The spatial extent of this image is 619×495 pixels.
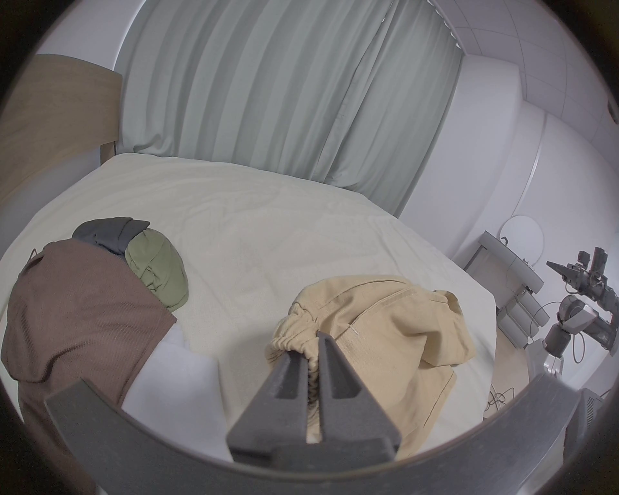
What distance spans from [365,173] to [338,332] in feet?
5.306

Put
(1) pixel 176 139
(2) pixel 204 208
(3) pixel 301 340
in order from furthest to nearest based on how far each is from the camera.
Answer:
(1) pixel 176 139 > (2) pixel 204 208 > (3) pixel 301 340

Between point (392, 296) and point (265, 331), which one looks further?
point (265, 331)

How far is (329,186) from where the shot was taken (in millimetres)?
1272

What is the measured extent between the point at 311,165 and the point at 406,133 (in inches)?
41.54

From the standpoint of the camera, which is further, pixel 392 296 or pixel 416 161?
pixel 416 161

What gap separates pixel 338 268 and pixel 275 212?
27.5cm

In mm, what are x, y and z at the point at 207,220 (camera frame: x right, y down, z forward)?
(-242, -65, 357)

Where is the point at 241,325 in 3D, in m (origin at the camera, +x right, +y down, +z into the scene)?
(-0.091, 0.105, 0.203)

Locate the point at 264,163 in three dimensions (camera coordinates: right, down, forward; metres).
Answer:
(-0.315, -0.588, 1.067)

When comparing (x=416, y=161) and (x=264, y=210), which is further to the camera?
(x=416, y=161)

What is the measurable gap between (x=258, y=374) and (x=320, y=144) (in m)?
1.363

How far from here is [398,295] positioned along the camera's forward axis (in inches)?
5.20

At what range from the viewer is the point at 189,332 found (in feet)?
0.546

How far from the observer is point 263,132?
92.1 cm

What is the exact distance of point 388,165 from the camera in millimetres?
1477

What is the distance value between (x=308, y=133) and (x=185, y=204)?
103.3 centimetres

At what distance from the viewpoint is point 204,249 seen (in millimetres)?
285

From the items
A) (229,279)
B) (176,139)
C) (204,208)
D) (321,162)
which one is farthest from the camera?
(321,162)

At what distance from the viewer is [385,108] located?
107.2 centimetres

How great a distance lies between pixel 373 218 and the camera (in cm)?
91.3

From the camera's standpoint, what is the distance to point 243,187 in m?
0.625

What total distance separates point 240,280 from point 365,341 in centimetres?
22.4
